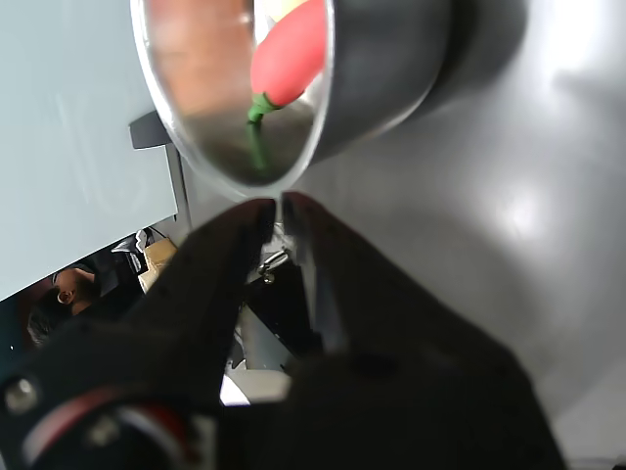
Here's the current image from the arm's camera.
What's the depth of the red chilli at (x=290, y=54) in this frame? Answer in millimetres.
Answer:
Approx. 221 millimetres.
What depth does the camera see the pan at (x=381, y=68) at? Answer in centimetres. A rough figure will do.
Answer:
Approx. 15 centimetres.
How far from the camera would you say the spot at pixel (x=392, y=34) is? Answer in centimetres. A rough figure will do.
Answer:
Approx. 15 centimetres.
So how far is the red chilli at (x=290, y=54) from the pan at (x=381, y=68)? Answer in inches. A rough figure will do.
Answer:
Approx. 3 inches.
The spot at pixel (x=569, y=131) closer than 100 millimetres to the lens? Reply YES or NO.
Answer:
NO.
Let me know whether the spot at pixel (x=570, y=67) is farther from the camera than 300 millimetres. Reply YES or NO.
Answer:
NO.
